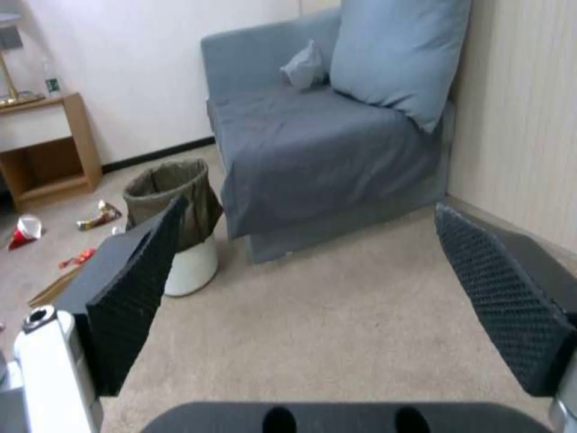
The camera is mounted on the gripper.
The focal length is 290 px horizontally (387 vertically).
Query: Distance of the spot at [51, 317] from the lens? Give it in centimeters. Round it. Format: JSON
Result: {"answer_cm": 7}
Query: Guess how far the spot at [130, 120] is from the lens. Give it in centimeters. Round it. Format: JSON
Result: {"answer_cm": 194}
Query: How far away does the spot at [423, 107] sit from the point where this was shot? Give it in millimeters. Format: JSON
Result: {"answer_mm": 868}
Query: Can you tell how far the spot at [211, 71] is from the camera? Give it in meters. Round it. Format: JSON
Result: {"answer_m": 1.88}
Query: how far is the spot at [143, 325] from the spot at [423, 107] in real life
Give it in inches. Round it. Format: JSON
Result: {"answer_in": 37}
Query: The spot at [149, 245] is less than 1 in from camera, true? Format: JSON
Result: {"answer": false}
